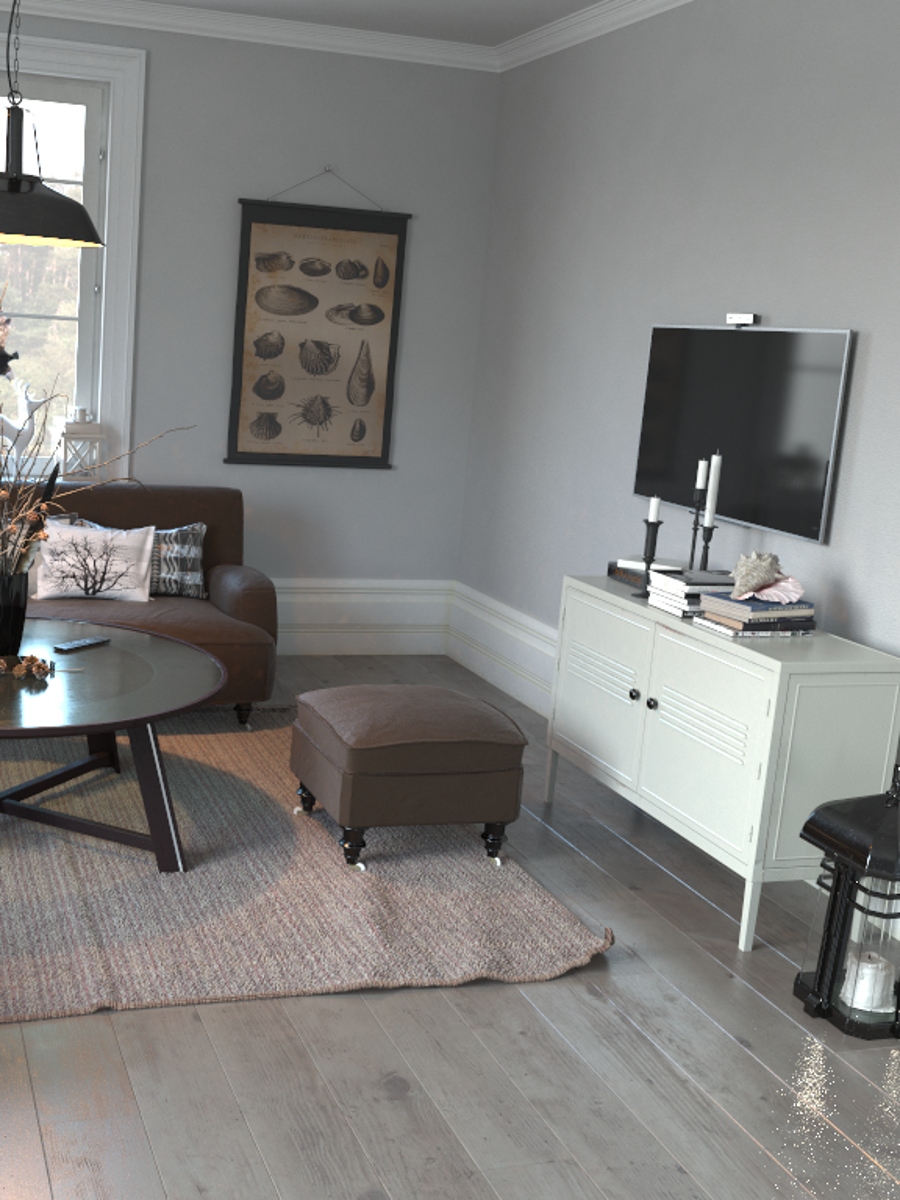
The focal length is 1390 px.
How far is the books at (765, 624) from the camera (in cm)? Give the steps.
Edges: (703, 618), (816, 624)
Real size ≈ 30.8 cm
Apparent size = √((816 - 703)² + (624 - 618)²) = 113 px
Depth = focal length × real size / apparent size = 1390 × 30.8 / 113 = 378.9 cm
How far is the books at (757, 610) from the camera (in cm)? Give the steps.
Edges: (701, 607), (813, 614)
Real size ≈ 30.6 cm
Apparent size = √((813 - 701)² + (614 - 607)²) = 112 px
Depth = focal length × real size / apparent size = 1390 × 30.6 / 112 = 379.8 cm
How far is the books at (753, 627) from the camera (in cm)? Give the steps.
Edges: (694, 625), (815, 628)
Real size ≈ 32.9 cm
Apparent size = √((815 - 694)² + (628 - 625)²) = 121 px
Depth = focal length × real size / apparent size = 1390 × 32.9 / 121 = 377.9 cm
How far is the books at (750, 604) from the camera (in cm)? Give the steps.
Edges: (700, 603), (813, 611)
Real size ≈ 30.7 cm
Apparent size = √((813 - 700)² + (611 - 603)²) = 113 px
Depth = focal length × real size / apparent size = 1390 × 30.7 / 113 = 377.6 cm
